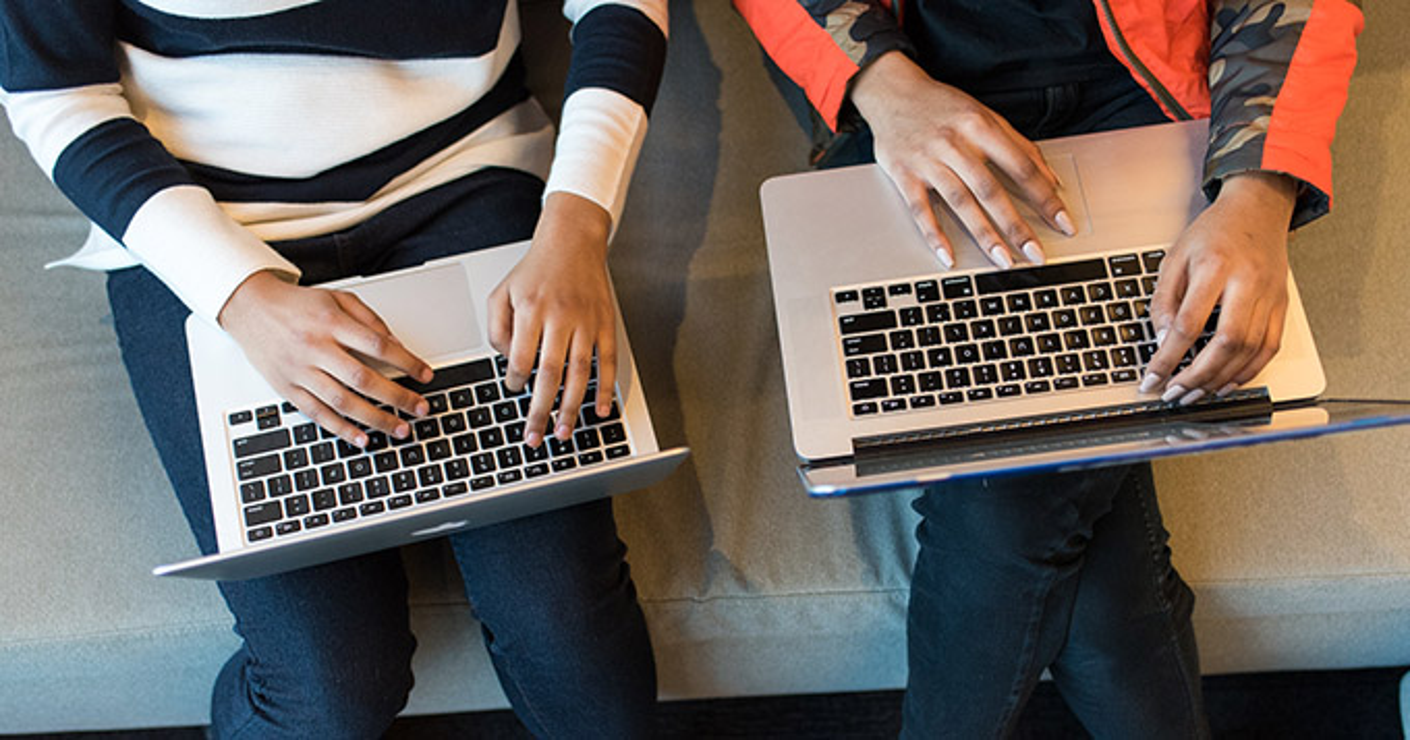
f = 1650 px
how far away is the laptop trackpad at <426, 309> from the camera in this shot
1.204 m
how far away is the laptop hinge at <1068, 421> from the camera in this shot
1.144 m
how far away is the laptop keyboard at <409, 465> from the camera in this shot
1.168 m
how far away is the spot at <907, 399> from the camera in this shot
1.159 m
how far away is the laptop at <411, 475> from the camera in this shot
1.166 m
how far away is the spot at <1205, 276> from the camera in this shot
1.135 m
